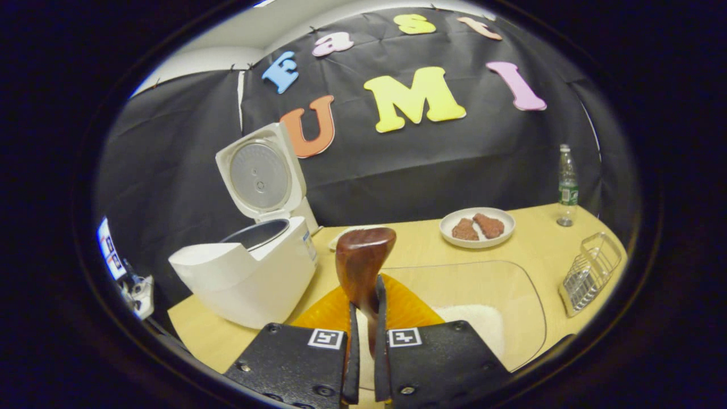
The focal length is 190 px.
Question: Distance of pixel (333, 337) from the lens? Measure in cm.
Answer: I'd estimate 6.0 cm.

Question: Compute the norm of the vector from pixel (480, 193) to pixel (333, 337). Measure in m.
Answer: 0.683 m or so.

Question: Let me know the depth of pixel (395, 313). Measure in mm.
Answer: Looks like 88 mm.

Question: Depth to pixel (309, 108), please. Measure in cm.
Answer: It's about 68.4 cm away.

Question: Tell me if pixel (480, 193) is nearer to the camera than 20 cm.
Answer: no

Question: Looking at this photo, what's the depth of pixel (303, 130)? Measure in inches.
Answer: 28.2 in.

